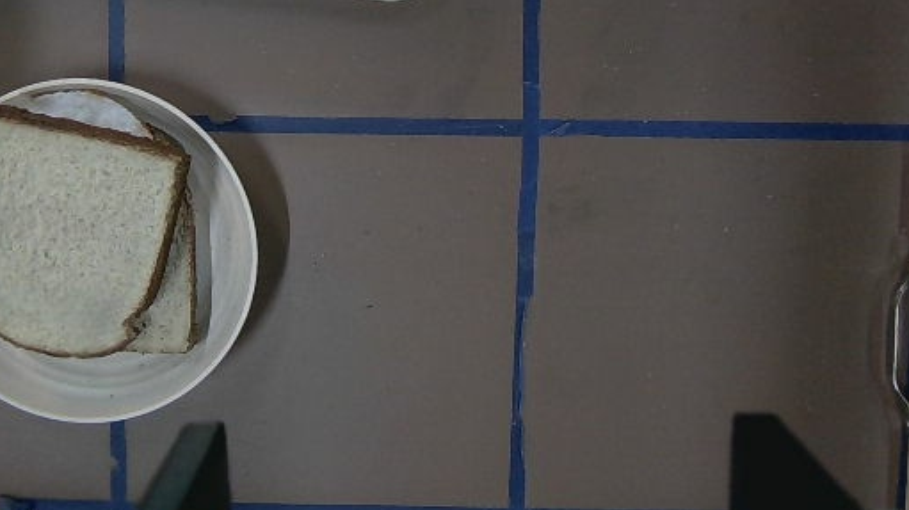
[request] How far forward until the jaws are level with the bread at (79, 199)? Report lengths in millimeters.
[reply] 287 millimeters forward.
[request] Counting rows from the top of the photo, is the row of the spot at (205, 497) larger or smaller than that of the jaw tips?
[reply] The row number is larger for the spot at (205, 497).
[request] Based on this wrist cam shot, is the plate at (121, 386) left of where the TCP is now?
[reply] Yes
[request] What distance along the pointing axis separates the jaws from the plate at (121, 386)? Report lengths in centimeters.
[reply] 31.9 centimeters.
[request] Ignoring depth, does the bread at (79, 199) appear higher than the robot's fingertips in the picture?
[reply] Yes.
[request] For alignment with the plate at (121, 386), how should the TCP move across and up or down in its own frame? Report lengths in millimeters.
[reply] Move the gripper 186 millimeters to the left and 126 millimeters down.
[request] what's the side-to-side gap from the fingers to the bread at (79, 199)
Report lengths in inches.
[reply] Best guess: 7.6 inches to the left.
